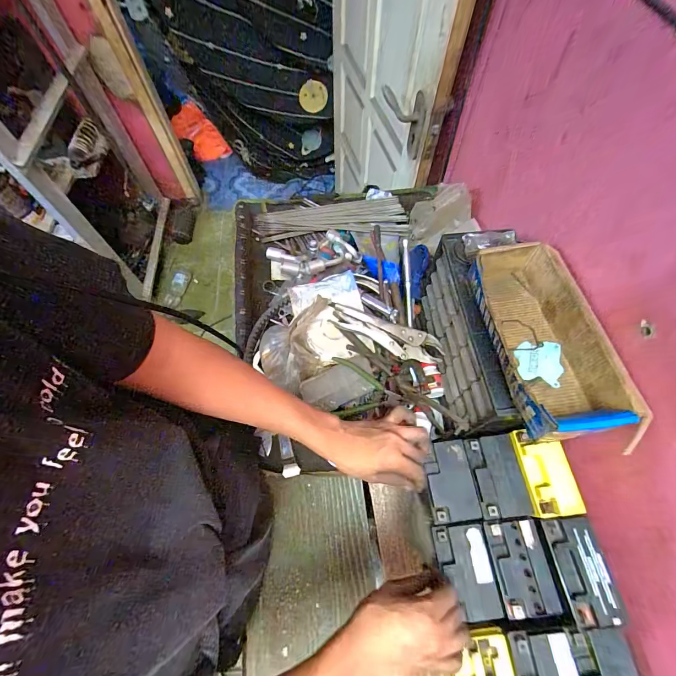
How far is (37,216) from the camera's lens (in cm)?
96.9

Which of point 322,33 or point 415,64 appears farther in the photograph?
point 322,33

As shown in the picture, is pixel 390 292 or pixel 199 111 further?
pixel 199 111

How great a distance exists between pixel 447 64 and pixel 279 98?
1190 millimetres

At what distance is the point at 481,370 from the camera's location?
47.4 centimetres

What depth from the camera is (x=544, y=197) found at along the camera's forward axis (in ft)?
1.744

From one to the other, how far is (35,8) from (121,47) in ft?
0.829

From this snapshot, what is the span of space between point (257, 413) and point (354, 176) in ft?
4.768

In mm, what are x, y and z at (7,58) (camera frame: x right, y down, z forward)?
(-1041, -880, 1073)

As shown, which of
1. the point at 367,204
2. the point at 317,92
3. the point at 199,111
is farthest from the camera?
the point at 199,111

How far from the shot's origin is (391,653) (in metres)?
0.348

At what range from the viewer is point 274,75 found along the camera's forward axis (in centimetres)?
147.9

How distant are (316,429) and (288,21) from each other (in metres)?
1.575

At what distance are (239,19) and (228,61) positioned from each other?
14.4cm

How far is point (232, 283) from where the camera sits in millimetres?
1737

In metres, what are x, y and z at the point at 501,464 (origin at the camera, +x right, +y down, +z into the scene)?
(0.238, 0.184, 0.497)

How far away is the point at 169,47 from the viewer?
4.428 ft

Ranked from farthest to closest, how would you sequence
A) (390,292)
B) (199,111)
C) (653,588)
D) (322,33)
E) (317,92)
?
(199,111), (317,92), (322,33), (390,292), (653,588)

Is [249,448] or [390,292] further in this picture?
[390,292]

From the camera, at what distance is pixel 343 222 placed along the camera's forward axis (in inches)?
31.06

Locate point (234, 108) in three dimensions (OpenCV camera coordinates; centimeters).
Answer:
(-49.6, -110.4, 163.7)

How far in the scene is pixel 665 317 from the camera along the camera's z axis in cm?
36.0

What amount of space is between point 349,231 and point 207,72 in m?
1.258
